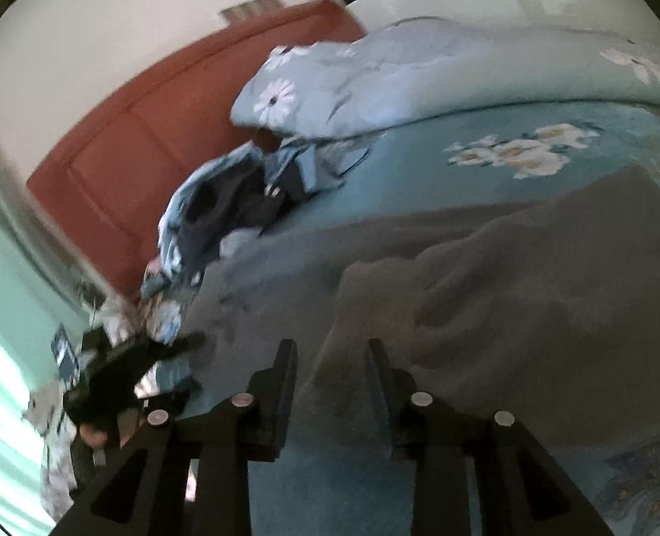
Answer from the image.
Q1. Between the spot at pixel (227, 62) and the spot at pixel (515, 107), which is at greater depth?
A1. The spot at pixel (227, 62)

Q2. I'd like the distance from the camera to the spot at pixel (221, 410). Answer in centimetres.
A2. 7.1 cm

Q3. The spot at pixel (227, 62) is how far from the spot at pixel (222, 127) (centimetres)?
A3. 23.0 cm

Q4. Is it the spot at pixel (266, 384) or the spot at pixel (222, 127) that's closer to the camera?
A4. The spot at pixel (266, 384)

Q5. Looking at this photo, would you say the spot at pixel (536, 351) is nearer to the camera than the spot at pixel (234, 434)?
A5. No

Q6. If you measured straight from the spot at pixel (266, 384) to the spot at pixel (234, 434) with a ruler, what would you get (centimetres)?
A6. 2.8 cm

